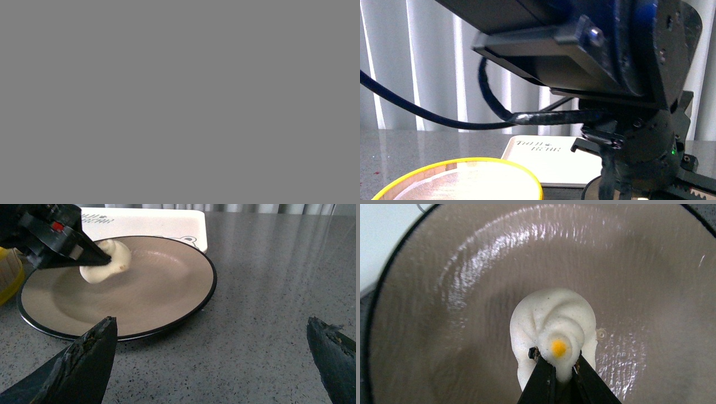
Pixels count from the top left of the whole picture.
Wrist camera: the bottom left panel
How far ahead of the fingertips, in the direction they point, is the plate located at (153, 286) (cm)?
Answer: 19.3 cm from the fingertips.
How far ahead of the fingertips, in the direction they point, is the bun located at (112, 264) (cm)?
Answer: 16.7 cm from the fingertips.
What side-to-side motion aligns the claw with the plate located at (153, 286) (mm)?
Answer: Roughly 56 mm left.
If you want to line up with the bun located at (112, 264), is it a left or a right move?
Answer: I'd say left.
